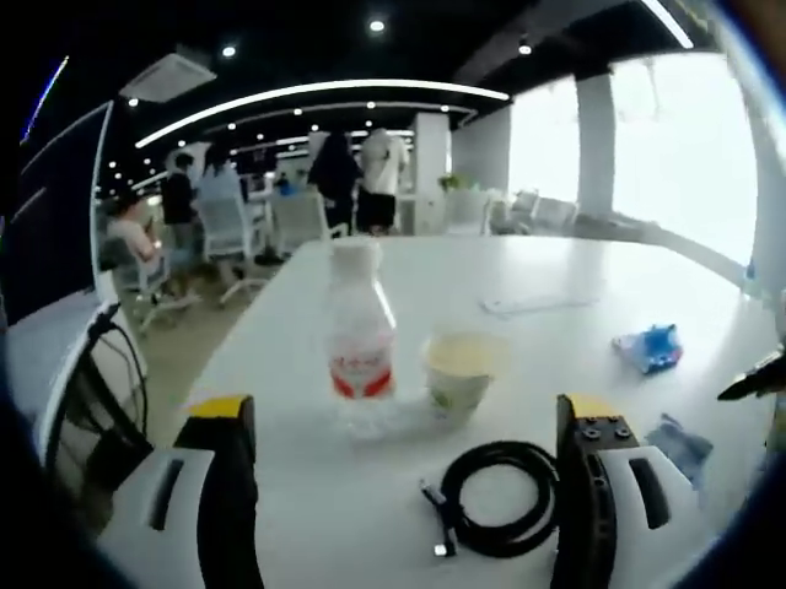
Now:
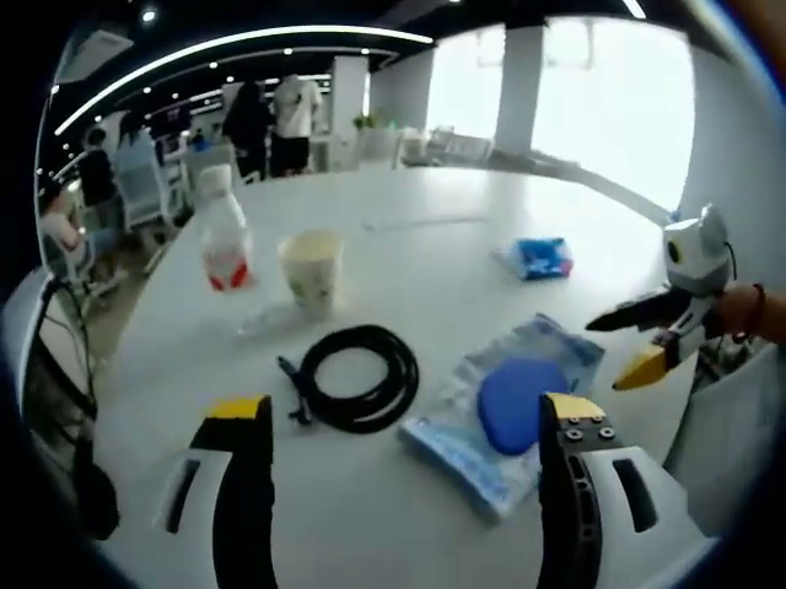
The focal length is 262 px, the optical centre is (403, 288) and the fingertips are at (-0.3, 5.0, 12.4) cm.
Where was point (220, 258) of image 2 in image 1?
[356, 362]
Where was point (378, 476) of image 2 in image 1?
out of view
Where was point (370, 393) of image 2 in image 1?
[520, 519]
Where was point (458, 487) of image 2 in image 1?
out of view
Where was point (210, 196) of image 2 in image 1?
[345, 278]
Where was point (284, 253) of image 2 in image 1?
[429, 358]
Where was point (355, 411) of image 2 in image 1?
[503, 538]
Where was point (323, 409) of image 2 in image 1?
[469, 536]
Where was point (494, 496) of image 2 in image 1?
out of view
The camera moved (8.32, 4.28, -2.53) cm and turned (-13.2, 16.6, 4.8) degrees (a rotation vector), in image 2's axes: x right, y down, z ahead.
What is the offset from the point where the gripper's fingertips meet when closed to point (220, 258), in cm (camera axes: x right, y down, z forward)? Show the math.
In image 1: (356, 362)
Lens distortion: too large to triangulate
Depth ≈ 18.6 cm
Right of the camera ≈ -16.0 cm
Down from the camera ≈ -2.6 cm
Offset = (right, down, depth) − fingertips = (-16.0, -2.6, 18.6) − (-0.3, 5.0, 12.4) = (-15.7, -7.6, 6.2) cm
Between the fingers? no
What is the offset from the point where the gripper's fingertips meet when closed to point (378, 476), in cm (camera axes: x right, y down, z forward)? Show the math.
In image 1: out of view, so can't triangulate
Depth ≈ 14.9 cm
Right of the camera ≈ -1.7 cm
Down from the camera ≈ 13.4 cm
Offset = (right, down, depth) − fingertips = (-1.7, 13.4, 14.9) − (-0.3, 5.0, 12.4) = (-1.4, 8.4, 2.5) cm
Between the fingers? no
